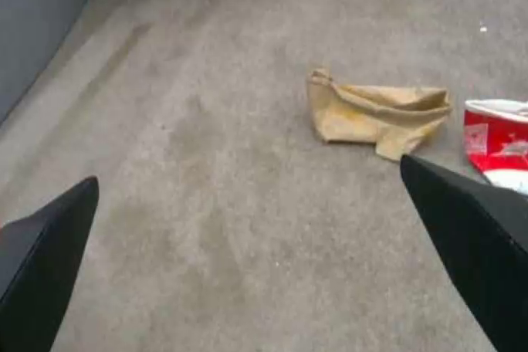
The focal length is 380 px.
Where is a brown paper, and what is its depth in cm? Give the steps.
Location: (379, 112)
Edges: (310, 107), (438, 127)
Size in the image = √((438 - 310)² + (127 - 107)²) = 130 px
True size ≈ 16.7 cm
Distance from the camera = focal length · true size / size in the image = 380 · 16.7 / 130 = 48.8 cm
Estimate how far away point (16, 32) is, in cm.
80.2
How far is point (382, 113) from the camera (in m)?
0.519
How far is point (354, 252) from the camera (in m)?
0.439
